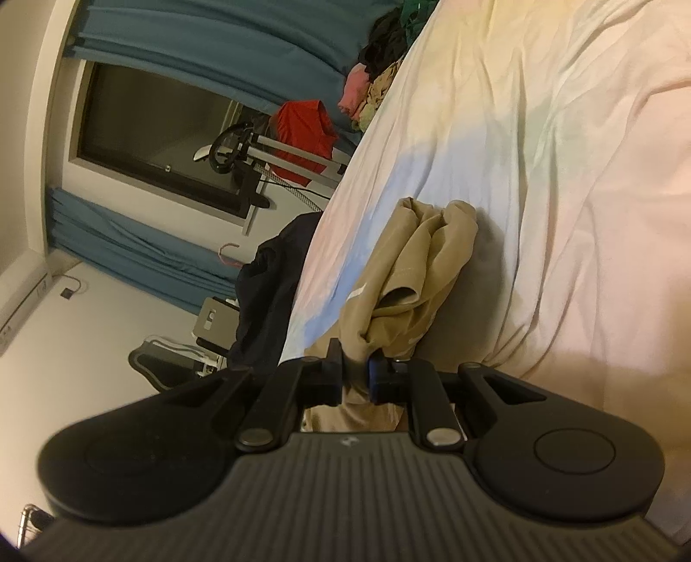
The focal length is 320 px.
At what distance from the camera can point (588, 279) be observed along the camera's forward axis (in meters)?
0.146

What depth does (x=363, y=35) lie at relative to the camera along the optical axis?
49.63 inches

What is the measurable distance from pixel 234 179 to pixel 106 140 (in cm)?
104.9

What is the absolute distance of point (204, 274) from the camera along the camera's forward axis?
205.4 centimetres

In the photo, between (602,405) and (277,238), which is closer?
(602,405)

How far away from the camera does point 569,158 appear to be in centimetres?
17.6

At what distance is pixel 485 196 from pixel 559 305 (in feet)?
0.417

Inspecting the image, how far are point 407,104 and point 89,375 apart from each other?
2052 millimetres

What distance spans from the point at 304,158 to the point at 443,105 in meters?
1.044

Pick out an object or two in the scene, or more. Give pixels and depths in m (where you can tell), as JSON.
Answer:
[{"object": "tan t-shirt", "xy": [414, 276]}, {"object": "dark garment", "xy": [268, 294], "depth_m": 0.679}, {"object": "red garment", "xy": [306, 129], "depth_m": 1.217}, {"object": "pastel bedsheet", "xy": [539, 151], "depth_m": 0.207}]

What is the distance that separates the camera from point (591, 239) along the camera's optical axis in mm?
148

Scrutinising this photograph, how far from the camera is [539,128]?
0.696 ft

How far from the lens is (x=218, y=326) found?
1.477 m

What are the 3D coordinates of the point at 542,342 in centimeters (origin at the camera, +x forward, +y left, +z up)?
(16.6, -11.6, -4.4)

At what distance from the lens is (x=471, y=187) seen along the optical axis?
0.276 meters

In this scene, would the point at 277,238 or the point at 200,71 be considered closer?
the point at 277,238

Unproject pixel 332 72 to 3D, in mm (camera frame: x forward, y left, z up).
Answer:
(1330, 89, 945)

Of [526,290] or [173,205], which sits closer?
[526,290]
